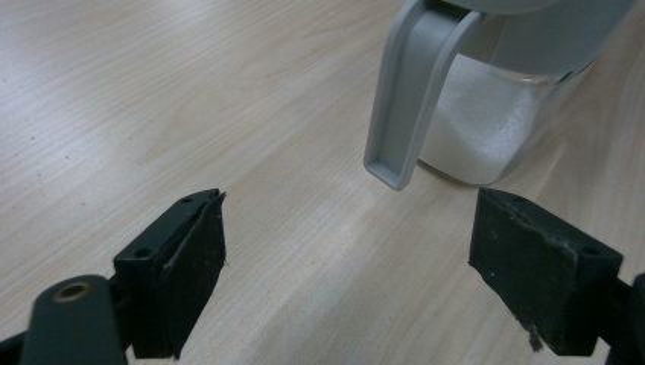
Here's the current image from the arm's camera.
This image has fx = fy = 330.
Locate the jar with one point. <493, 114>
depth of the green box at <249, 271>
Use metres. No green box in view.
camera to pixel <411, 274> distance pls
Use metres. 0.146m.
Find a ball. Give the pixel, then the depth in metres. Not in view.
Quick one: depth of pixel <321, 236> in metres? 0.159m.
